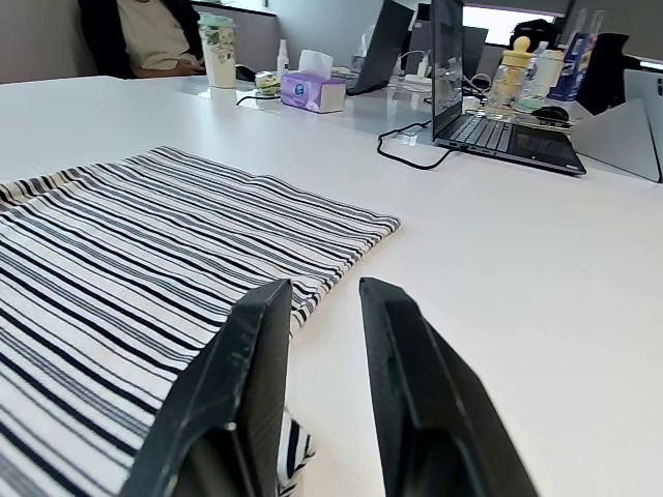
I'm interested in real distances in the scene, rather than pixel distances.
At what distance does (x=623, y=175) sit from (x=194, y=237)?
0.693 metres

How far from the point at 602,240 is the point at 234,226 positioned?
0.383 m

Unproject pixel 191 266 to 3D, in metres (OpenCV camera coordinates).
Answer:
(-0.103, 0.000, 0.235)

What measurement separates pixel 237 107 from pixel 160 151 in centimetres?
31.8

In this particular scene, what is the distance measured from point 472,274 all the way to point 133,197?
0.328 meters

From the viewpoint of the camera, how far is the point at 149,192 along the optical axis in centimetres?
32.3

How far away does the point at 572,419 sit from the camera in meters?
0.169

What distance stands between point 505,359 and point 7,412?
26.6cm

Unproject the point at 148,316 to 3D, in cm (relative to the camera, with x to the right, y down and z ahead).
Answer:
(-11.1, 3.1, 19.4)

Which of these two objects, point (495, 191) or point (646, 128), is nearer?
point (495, 191)

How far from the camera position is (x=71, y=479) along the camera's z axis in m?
0.125

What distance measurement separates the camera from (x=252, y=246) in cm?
26.4

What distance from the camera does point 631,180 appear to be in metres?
0.523

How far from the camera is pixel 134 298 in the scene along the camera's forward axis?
0.669 ft

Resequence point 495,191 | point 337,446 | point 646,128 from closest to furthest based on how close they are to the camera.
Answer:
1. point 337,446
2. point 495,191
3. point 646,128

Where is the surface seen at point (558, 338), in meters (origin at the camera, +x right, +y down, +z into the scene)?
(0.158, 0.049, 0.217)

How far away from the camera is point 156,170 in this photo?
0.368m

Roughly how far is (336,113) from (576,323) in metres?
0.645

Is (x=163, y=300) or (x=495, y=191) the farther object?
(x=495, y=191)

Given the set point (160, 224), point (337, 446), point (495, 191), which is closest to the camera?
point (337, 446)

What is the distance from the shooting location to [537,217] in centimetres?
36.6

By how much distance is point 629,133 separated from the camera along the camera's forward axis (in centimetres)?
57.0

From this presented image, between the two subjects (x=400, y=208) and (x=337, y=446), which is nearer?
(x=337, y=446)
